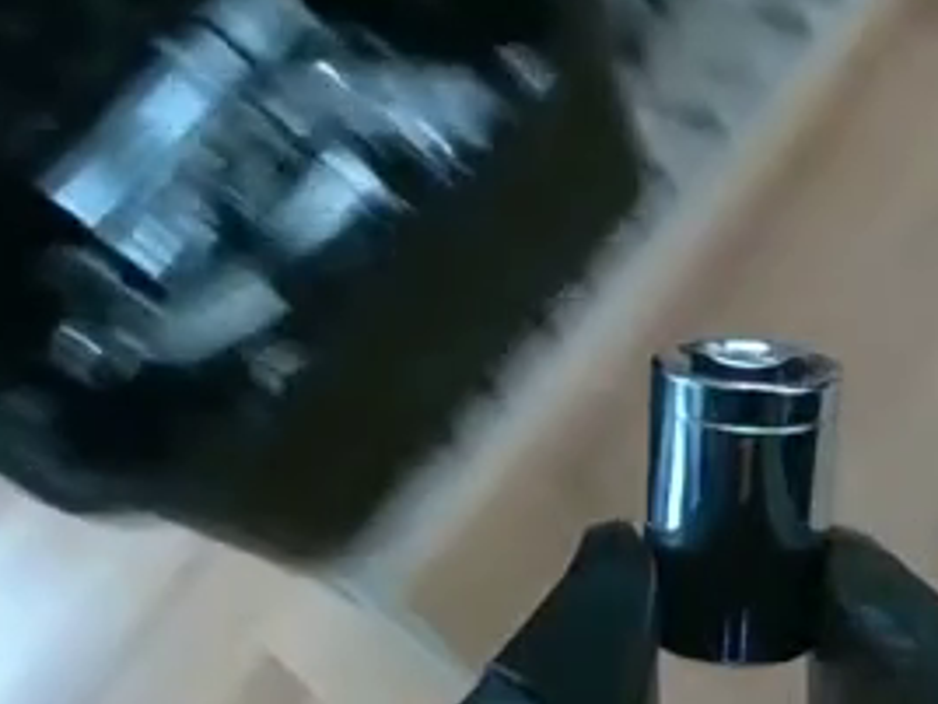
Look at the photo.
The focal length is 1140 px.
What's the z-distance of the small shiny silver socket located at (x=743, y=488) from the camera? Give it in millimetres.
Approximately 91 millimetres
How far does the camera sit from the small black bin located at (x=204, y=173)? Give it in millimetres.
Approximately 196 millimetres
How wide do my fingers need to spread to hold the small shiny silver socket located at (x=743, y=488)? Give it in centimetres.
Approximately 1.3 centimetres
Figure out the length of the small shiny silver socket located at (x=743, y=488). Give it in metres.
Approximately 0.026 metres
